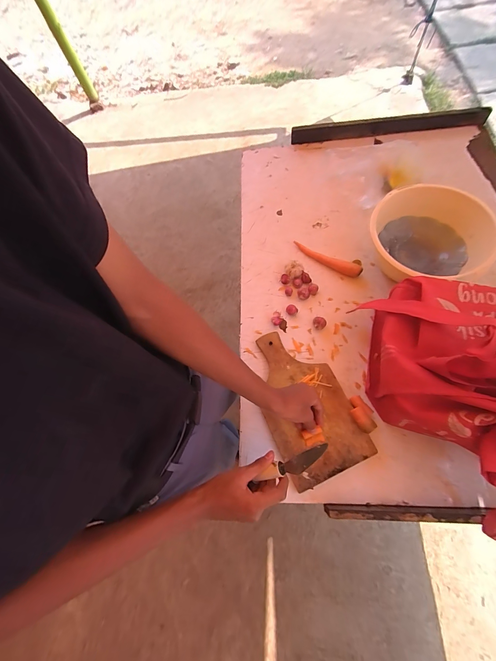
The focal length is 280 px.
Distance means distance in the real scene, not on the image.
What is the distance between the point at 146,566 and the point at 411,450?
4.146 ft

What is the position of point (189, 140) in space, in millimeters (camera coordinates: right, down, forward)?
(-470, -1519, 2228)

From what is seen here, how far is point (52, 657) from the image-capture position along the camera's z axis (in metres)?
1.043

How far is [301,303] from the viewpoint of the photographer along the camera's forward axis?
0.648 metres

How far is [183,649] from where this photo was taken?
1.050m

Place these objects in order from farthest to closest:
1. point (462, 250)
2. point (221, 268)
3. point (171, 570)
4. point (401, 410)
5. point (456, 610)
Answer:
1. point (221, 268)
2. point (171, 570)
3. point (456, 610)
4. point (462, 250)
5. point (401, 410)

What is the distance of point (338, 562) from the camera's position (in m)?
1.067

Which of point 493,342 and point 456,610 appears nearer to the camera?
point 493,342

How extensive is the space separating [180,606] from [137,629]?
0.171 metres

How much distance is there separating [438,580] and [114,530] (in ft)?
4.178

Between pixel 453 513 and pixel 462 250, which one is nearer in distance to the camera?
pixel 453 513

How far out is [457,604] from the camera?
97.9 cm

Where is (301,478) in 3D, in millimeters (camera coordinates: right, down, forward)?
(96, 266, 502)

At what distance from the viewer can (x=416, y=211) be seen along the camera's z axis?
0.661 meters

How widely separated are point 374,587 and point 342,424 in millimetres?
941

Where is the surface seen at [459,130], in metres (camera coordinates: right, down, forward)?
(0.621, -0.585, 0.817)

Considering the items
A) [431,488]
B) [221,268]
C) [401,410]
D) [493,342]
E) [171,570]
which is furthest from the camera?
[221,268]

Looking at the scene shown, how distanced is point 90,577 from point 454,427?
0.492 metres

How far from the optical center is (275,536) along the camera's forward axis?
1.100 meters

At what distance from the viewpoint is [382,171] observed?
0.723m

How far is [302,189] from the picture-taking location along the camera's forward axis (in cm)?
80.8

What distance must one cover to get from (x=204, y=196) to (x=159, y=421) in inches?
72.88

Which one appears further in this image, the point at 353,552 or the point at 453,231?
the point at 353,552
